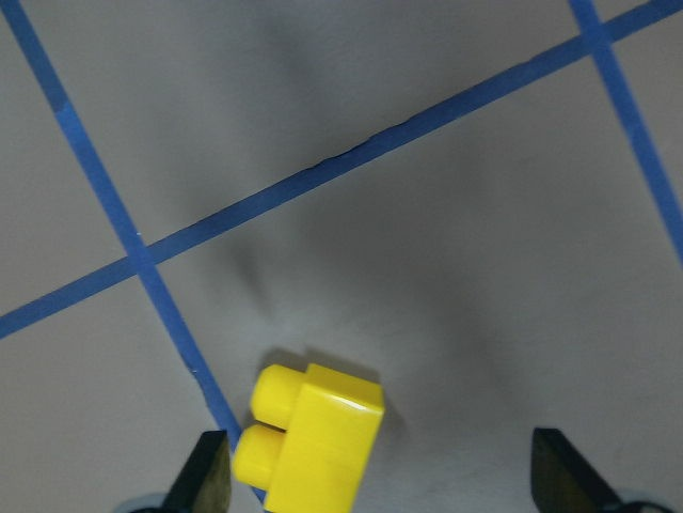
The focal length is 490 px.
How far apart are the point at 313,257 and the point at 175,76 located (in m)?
0.105

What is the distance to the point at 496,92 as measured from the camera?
22.5cm

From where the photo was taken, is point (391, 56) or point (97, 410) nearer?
point (391, 56)

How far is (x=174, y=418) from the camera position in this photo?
248mm

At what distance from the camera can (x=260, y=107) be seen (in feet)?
0.754

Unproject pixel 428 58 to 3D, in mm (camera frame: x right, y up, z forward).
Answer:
(38, 91, 225)

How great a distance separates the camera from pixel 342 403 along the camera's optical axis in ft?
0.699

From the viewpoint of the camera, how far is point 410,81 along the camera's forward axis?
0.226m

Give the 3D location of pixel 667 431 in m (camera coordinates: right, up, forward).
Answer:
(0.158, -0.084, 0.240)

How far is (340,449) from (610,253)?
0.503ft

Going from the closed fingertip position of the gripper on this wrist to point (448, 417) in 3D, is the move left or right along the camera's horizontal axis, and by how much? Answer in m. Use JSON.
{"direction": "right", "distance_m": 0.039}

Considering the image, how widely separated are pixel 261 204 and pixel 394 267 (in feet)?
0.228

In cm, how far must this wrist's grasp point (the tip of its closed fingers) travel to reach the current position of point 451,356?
8.9

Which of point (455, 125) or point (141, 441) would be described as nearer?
point (455, 125)

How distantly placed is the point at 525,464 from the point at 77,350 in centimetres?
22.9

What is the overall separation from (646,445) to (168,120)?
27.8 centimetres

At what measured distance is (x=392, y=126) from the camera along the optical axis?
0.749 feet

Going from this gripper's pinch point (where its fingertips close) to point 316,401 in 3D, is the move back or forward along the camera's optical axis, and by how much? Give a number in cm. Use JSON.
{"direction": "forward", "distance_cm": 5.3}

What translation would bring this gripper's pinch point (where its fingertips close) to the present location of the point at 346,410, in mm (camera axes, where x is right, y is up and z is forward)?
(-12, -8, 53)

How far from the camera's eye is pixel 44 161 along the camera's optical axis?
23.6 cm

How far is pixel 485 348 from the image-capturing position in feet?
0.782

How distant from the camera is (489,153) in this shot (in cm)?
22.8

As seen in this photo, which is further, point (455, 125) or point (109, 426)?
point (109, 426)

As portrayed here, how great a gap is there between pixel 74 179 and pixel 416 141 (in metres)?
0.163

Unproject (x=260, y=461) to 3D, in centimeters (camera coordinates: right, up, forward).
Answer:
(-3.8, -9.1, 22.3)
